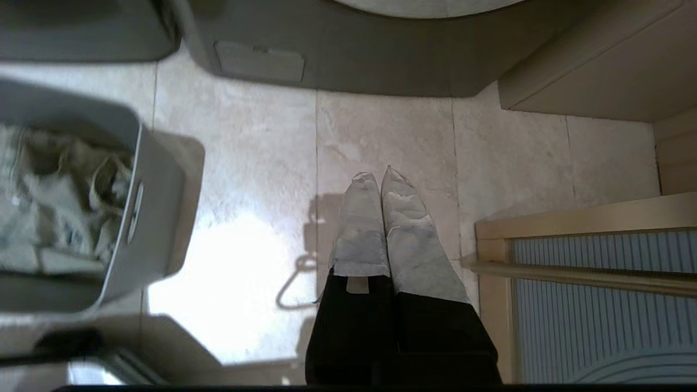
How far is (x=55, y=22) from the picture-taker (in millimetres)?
549

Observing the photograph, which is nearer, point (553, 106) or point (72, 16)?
point (72, 16)

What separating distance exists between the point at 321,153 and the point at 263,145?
116mm

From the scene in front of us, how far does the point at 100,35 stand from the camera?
58.2 centimetres

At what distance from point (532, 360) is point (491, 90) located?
1.901 ft

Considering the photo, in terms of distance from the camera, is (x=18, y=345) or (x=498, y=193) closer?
(x=18, y=345)

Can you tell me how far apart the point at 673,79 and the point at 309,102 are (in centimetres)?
72.2

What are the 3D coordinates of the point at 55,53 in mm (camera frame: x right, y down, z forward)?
(-513, -253, 610)

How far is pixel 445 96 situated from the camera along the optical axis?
784mm

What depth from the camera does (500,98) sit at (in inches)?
32.34

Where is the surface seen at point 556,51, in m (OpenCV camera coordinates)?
(0.392, -0.275, 0.655)

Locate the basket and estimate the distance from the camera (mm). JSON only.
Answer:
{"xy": [158, 218], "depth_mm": 531}

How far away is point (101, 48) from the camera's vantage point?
0.61m

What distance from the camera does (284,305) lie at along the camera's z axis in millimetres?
668

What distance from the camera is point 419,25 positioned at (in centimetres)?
52.4

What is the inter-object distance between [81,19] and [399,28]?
49.7 centimetres

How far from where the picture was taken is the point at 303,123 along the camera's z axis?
2.396 feet
